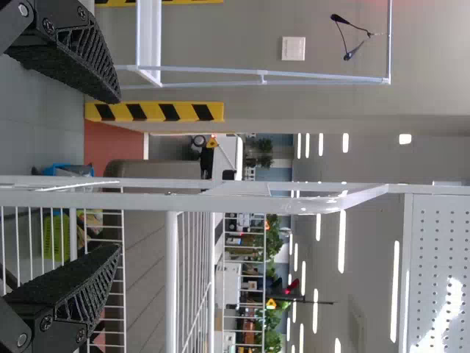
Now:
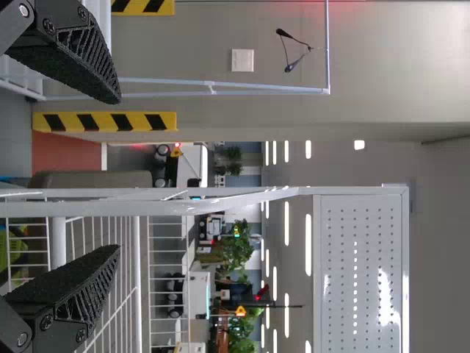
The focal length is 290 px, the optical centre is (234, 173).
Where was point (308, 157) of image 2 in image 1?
[344, 151]
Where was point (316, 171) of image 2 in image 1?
[352, 166]
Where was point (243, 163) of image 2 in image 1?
[274, 156]
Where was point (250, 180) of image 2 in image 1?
[279, 173]
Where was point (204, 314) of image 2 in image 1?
[235, 304]
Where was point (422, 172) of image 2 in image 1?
out of view
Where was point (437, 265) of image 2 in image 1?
out of view
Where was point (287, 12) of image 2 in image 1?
out of view
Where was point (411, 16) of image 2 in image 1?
out of view
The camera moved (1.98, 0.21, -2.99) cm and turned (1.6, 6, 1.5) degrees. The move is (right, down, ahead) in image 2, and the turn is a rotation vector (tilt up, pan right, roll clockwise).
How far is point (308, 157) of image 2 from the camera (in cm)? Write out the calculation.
In image 1: (344, 151)
Lens distortion: small
Corrected for the turn = (344, 151) rotated by (-1.6, -6, -1.5) degrees = (310, 157)
Parallax in x = 310 − 308 = 2 px, too small to triangulate
Depth ≈ 599.8 cm
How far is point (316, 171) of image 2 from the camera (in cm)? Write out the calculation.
In image 1: (352, 166)
Lens distortion: small
Corrected for the turn = (352, 166) rotated by (-1.6, -6, -1.5) degrees = (318, 172)
Parallax in x = 318 − 316 = 2 px, too small to triangulate
Depth ≈ 537.6 cm
